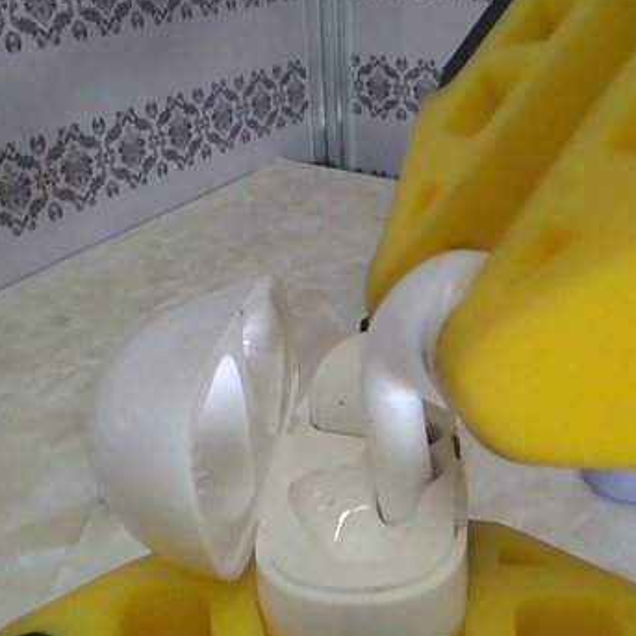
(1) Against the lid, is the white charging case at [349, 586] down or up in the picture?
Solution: down
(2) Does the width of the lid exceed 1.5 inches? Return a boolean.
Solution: false
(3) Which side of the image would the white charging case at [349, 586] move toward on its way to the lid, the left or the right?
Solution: left
